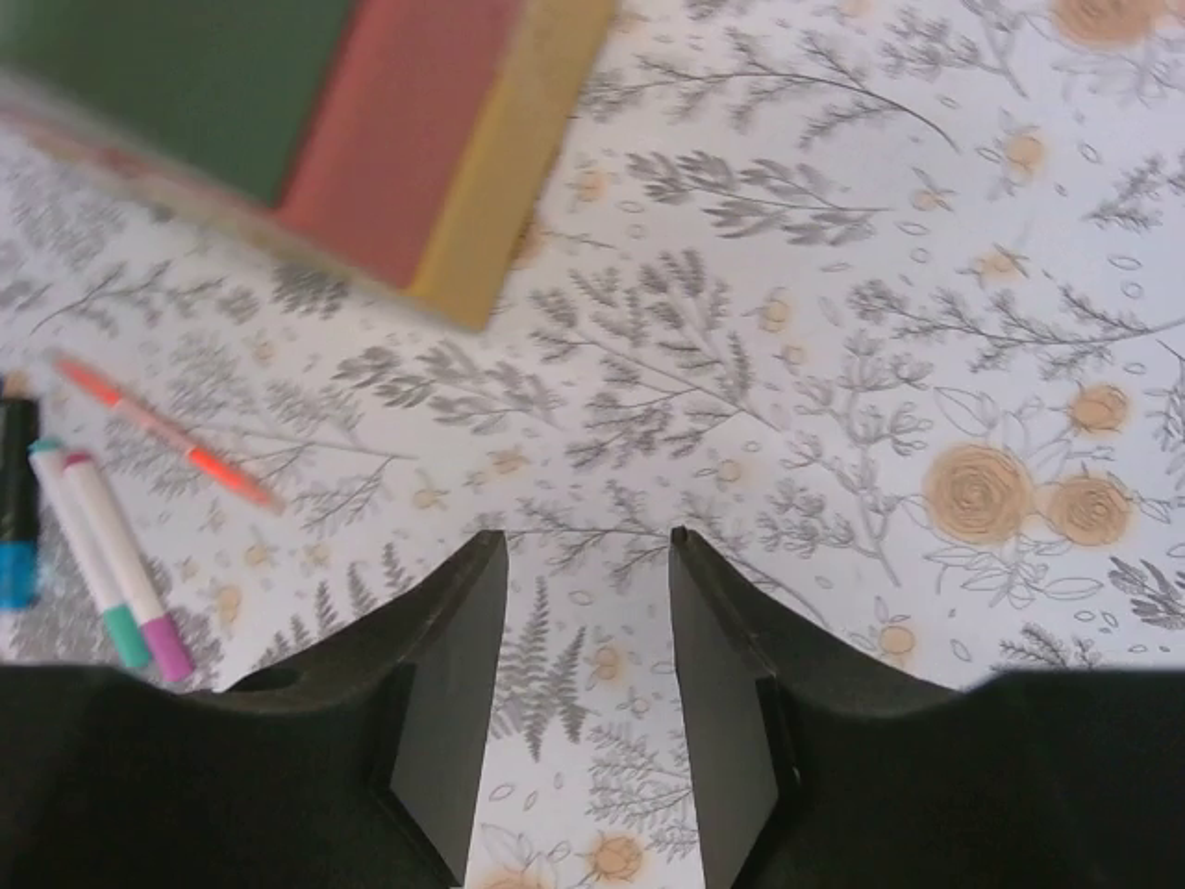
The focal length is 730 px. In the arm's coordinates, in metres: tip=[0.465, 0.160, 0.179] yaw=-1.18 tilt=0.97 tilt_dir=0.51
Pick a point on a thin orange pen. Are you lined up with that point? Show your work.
Thin orange pen: pixel (71, 369)
Where the gripper would land if it went straight down: (659, 531)
Gap right in the image: about -0.296 m
Gap up in the image: about 0.081 m
Image right, in the arm's axes = (cos(yaw), sin(yaw)) = (cos(-1.18), sin(-1.18)) = (0.381, -0.925)
Image up, in the arm's axes = (-sin(yaw), cos(yaw)) = (0.925, 0.381)
Move = gap right * image right + gap up * image up = -0.296 * (0.381, -0.925) + 0.081 * (0.925, 0.381) = (-0.038, 0.305) m
New position = tip + move = (0.465, 0.160) + (-0.038, 0.305) = (0.427, 0.465) m
Length of the move = sqrt((-0.038)^2 + 0.305^2) = 0.307 m
Lined up (within 0.02 m)? 0.307 >= 0.02, so no
